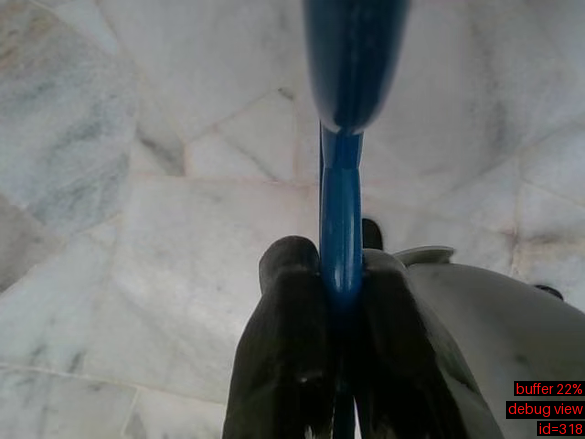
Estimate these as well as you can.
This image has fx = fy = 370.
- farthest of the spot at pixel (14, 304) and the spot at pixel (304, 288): the spot at pixel (14, 304)
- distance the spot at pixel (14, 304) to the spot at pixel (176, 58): 560 mm
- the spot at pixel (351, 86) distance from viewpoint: 67 mm
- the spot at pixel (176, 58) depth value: 679 mm
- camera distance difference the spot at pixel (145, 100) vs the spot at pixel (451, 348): 622 mm
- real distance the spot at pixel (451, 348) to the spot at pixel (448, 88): 662 mm
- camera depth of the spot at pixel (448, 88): 632 mm
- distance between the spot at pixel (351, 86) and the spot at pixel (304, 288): 39 mm
